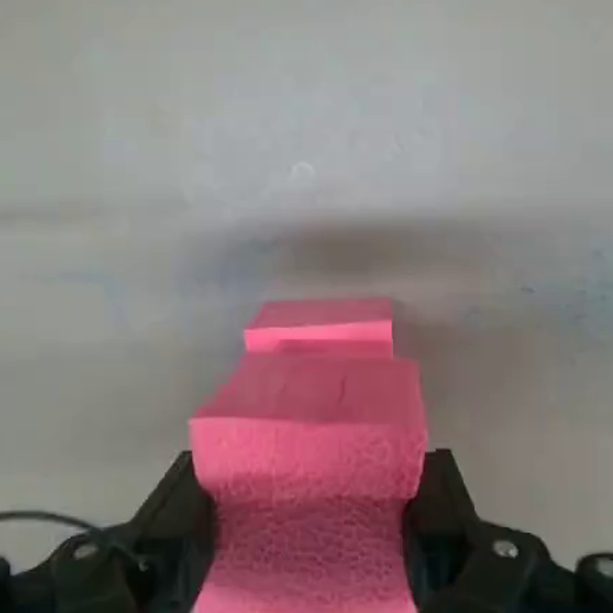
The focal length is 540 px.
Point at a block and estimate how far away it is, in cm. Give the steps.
Location: (354, 328)
Edges: (248, 327), (392, 327)
Size in pixels = 392 - 248 = 144 px
Physical size ≈ 6.1 cm
Distance = focal length × physical size / size in pixels = 540 × 6.1 / 144 = 22.9 cm
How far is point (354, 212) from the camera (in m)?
0.270
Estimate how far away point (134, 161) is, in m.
0.265
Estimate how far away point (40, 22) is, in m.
0.252
